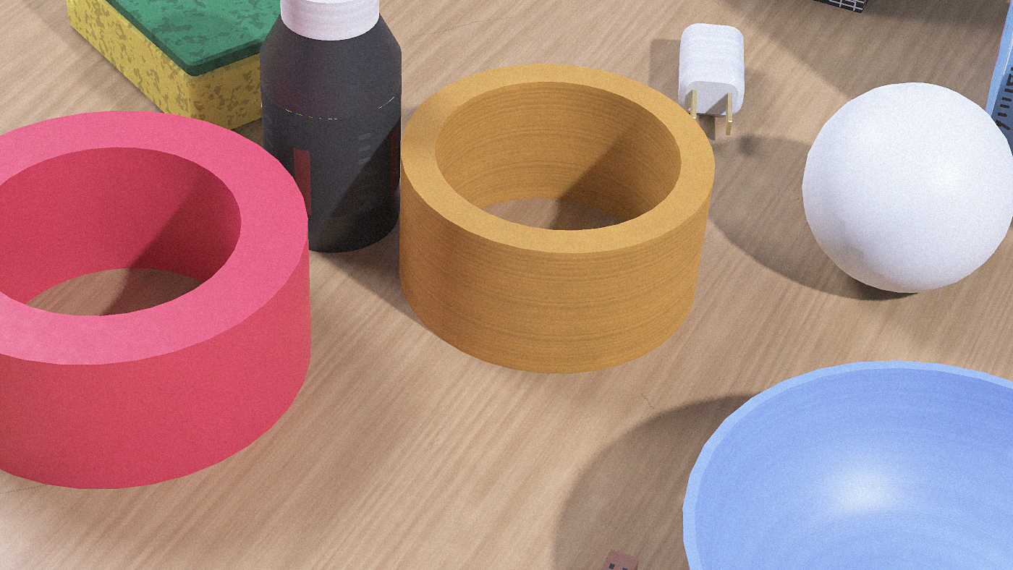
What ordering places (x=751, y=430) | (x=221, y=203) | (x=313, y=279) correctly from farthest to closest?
(x=313, y=279), (x=221, y=203), (x=751, y=430)

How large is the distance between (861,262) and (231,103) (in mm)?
223

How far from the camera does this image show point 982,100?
655mm

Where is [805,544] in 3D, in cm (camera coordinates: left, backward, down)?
(-8.2, -47.7, 7.1)

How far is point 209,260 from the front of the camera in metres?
0.546

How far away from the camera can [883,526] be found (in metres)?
0.485

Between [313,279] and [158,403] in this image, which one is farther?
[313,279]

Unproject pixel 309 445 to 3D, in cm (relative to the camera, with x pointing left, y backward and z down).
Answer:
(5.7, -50.4, 4.6)

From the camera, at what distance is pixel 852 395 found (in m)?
0.484

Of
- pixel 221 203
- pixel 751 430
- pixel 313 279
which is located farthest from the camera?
pixel 313 279

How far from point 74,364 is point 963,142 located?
26.8 centimetres

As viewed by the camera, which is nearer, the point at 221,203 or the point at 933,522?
the point at 933,522

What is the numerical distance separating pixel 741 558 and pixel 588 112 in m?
0.173

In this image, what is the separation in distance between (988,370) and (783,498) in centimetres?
10.4

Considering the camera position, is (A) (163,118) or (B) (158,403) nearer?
(B) (158,403)

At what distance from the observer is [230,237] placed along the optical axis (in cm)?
52.8

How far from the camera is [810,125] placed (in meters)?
0.637

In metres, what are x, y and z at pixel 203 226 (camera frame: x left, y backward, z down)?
(0.093, -0.538, -0.018)

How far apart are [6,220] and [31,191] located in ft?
0.038

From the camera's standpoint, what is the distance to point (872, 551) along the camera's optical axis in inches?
18.87

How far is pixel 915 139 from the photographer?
52.6cm

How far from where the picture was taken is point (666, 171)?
21.91 inches

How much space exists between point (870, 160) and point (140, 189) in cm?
22.3
